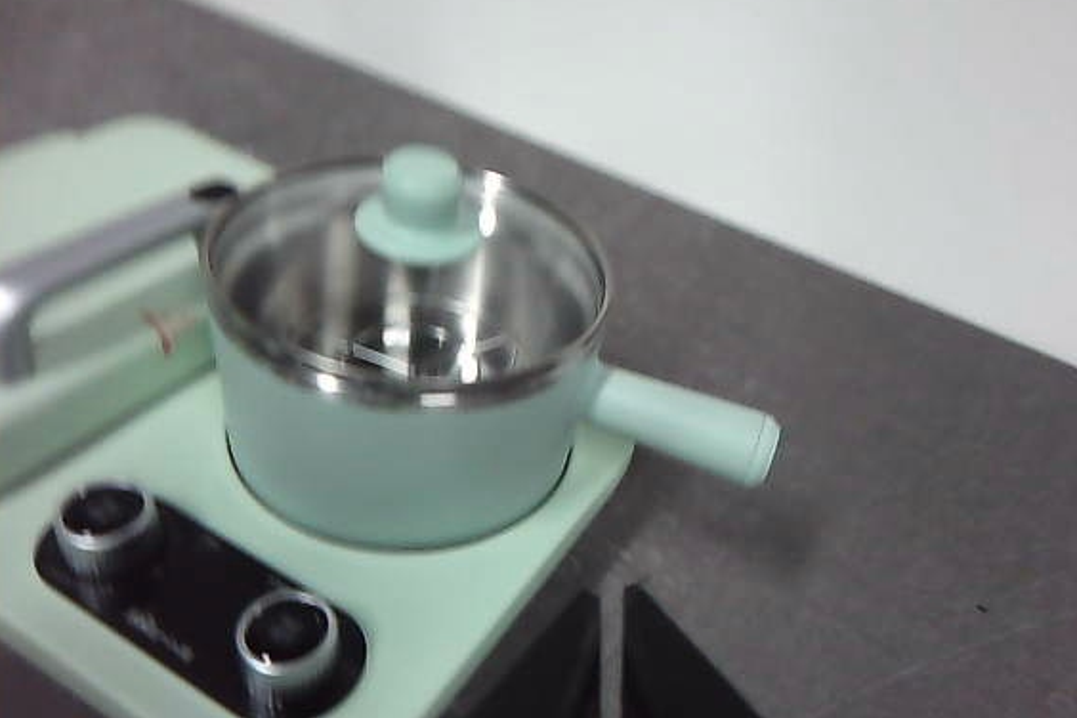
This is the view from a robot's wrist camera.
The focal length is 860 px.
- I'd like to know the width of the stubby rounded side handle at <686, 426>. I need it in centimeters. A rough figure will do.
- 3 cm
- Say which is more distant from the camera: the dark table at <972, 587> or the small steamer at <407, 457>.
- the dark table
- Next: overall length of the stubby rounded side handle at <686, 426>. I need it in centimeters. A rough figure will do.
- 8 cm
